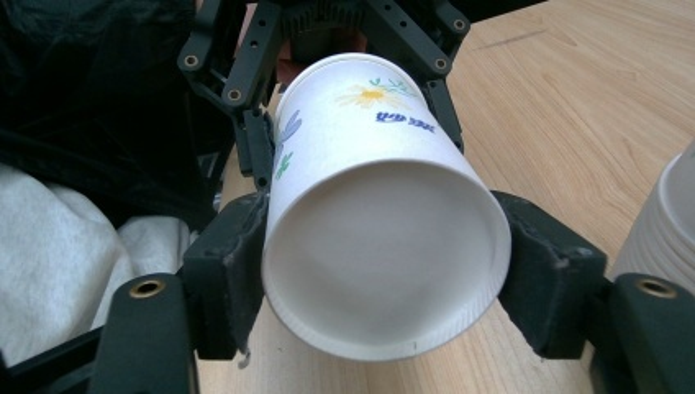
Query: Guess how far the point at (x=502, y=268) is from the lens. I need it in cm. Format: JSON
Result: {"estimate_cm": 7.9}
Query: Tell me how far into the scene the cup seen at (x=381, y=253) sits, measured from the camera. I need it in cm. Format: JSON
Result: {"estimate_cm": 7.7}
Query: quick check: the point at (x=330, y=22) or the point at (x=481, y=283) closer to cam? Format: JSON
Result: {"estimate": "point at (x=481, y=283)"}
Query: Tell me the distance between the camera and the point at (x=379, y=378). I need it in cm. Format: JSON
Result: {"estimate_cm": 20.5}
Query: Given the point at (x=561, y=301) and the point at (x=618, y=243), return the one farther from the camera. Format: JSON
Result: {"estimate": "point at (x=618, y=243)"}
